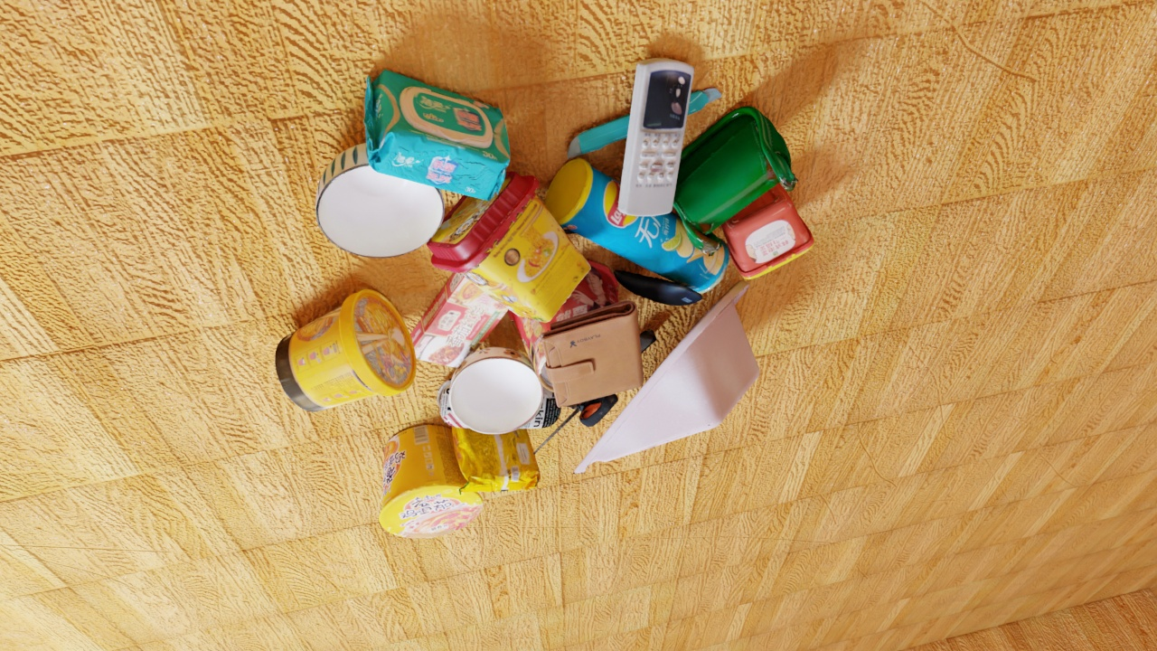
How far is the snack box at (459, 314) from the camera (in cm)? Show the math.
Opposite edges: (478, 286), (421, 361)
Actual size ≈ 11.0 cm
Size in the image = √((478 − 421)² + (361 − 286)²) = 94 px
Focal length ≈ 830 px
Depth = focal length × actual size ÷ size in the image = 830 × 11.0 ÷ 94 = 97.1 cm
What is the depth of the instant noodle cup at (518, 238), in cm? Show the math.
Opposite edges: (456, 204), (576, 287)
Actual size ≈ 14.3 cm
Size in the image = √((576 − 456)² + (287 − 204)²) = 146 px
Depth = focal length × actual size ÷ size in the image = 830 × 14.3 ÷ 146 = 81.3 cm
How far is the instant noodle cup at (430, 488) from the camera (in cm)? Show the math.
Opposite edges: (430, 423), (430, 537)
Actual size ≈ 15.6 cm
Size in the image = 537 − 423 = 114 px
Depth = focal length × actual size ÷ size in the image = 830 × 15.6 ÷ 114 = 113.6 cm
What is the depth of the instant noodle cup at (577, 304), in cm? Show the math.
Opposite edges: (525, 349), (618, 286)
Actual size ≈ 13.2 cm
Size in the image = √((618 − 525)² + (349 − 286)²) = 112 px
Depth = focal length × actual size ÷ size in the image = 830 × 13.2 ÷ 112 = 97.8 cm
